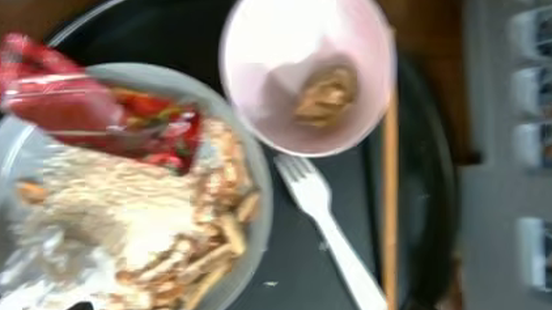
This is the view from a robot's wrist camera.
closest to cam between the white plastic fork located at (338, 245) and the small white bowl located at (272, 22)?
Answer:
the small white bowl
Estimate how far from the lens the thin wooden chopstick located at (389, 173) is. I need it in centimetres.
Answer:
around 34.0 centimeters
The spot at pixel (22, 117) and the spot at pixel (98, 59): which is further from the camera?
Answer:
the spot at pixel (98, 59)
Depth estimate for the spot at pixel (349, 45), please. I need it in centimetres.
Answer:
around 31.3 centimeters
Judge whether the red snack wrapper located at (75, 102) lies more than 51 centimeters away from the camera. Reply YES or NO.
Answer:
NO
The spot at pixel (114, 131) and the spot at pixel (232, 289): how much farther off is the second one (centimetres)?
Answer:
around 4.4 centimeters
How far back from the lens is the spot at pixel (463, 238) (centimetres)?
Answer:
around 37.8 centimeters
